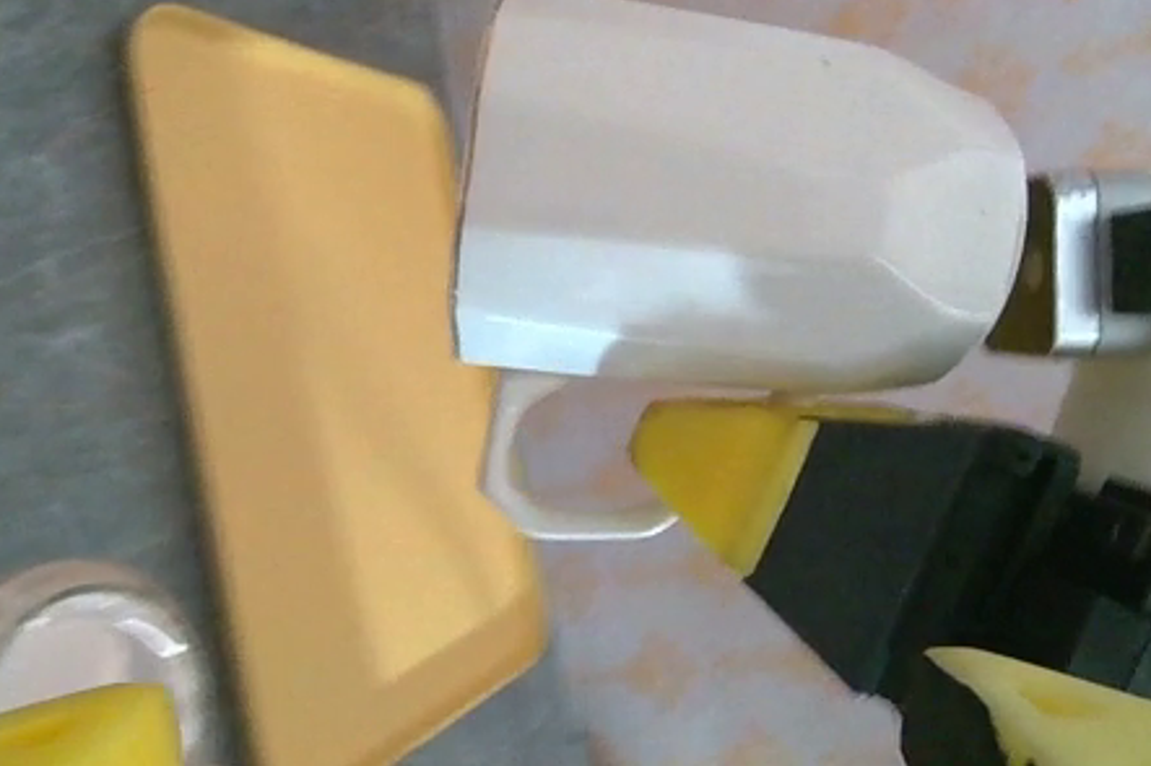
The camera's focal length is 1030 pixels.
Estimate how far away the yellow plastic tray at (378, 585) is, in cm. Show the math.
True size ≈ 38.6 cm
Edge pixels: (272, 37), (410, 748)
Apparent size = √((410 - 272)² + (748 - 37)²) = 724 px
Distance = focal length · true size / apparent size = 1030 · 38.6 / 724 = 54.9 cm
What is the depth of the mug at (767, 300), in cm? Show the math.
True size ≈ 10.6 cm
Edge pixels: (459, 246), (981, 338)
Apparent size = √((981 - 459)² + (338 - 246)²) = 530 px
Distance = focal length · true size / apparent size = 1030 · 10.6 / 530 = 20.6 cm
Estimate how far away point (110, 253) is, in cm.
43.6
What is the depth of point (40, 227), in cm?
40.7
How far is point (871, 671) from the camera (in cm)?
20.5
